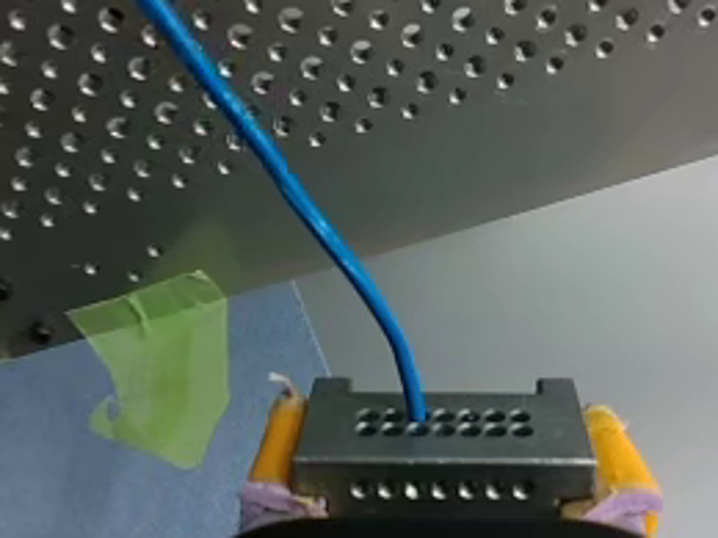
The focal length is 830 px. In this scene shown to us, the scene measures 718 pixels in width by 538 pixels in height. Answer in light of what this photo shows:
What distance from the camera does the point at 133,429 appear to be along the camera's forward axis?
38.7cm

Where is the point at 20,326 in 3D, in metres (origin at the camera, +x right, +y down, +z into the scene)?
(-0.159, 0.028, 0.411)

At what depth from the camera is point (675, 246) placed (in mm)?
631

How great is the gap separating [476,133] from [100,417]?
0.216 meters

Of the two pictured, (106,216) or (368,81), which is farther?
(106,216)

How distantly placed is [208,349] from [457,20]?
0.628ft

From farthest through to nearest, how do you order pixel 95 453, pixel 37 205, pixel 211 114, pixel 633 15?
1. pixel 95 453
2. pixel 37 205
3. pixel 211 114
4. pixel 633 15

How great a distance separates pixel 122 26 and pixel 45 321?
15.9 cm

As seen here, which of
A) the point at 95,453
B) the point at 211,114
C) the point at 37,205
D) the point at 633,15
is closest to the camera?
the point at 633,15

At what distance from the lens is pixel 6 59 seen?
1.060 feet

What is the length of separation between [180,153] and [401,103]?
9.3 centimetres

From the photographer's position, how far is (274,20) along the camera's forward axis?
0.314 metres

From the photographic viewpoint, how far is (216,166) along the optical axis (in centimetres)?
35.5

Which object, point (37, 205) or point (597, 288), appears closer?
point (37, 205)

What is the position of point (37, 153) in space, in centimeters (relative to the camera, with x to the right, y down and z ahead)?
(-12.7, -4.6, 34.8)

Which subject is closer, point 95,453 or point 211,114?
point 211,114

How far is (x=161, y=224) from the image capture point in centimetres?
37.4

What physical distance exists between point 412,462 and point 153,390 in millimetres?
327

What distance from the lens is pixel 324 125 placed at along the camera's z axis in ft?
1.127

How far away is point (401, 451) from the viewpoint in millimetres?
111

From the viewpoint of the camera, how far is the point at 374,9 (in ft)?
1.024

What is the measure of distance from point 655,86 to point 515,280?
1.087 feet

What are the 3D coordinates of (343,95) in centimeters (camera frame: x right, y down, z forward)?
(-0.6, -6.9, 33.5)
